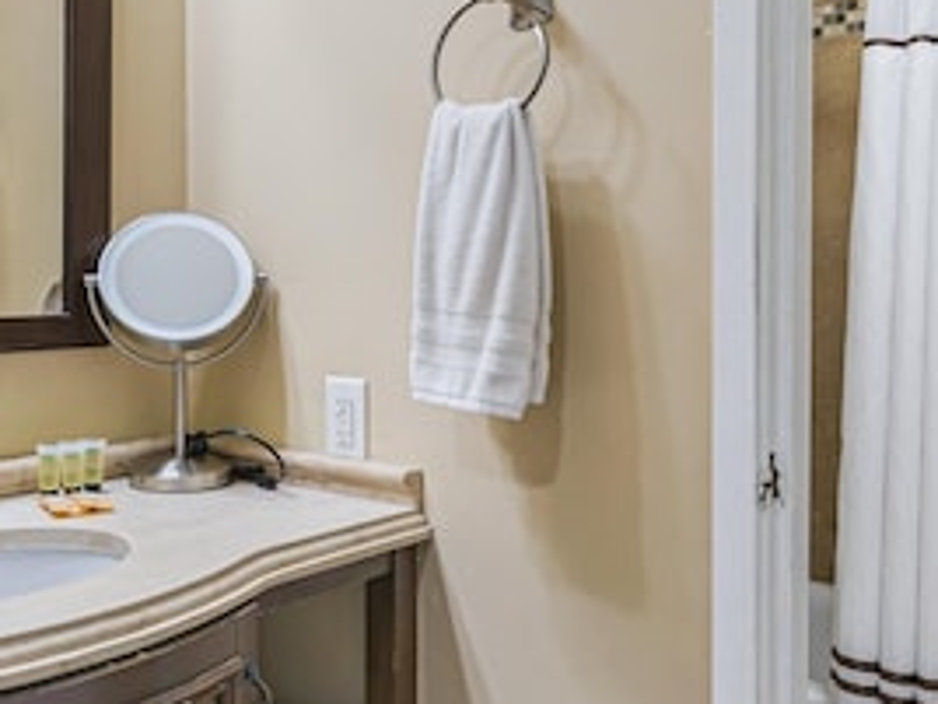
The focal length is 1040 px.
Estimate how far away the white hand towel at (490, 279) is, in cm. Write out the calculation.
Opposite edges: (490, 101), (478, 415)
Actual span ≈ 37.9 cm
Apparent span = √((490 - 478)² + (415 - 101)²) = 314 px
Distance = focal length × actual span / apparent span = 1040 × 37.9 / 314 = 125.5 cm
